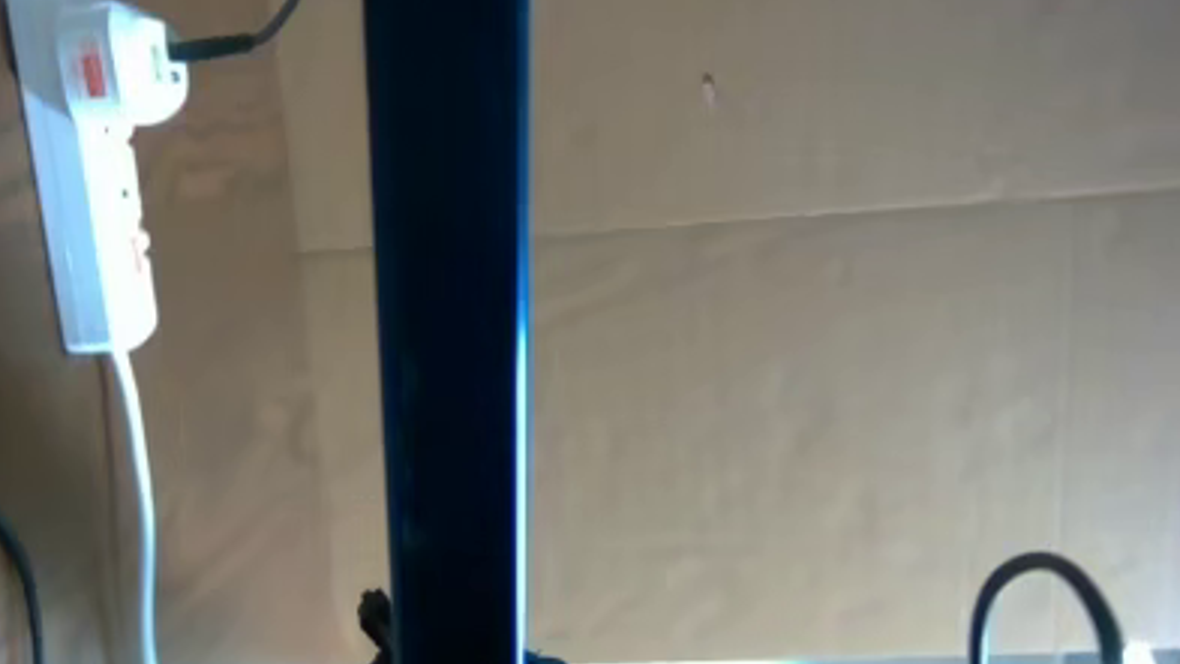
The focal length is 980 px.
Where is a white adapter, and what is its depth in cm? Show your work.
Position in the image: (103, 85)
Endpoints: (29, 135), (177, 110)
Size in pixels = √((177 - 29)² + (135 - 110)²) = 150 px
Real size ≈ 6.4 cm
Depth = focal length · real size / size in pixels = 980 · 6.4 / 150 = 41.8 cm
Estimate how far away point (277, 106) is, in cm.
84.8
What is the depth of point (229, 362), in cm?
68.2
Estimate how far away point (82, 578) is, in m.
0.452
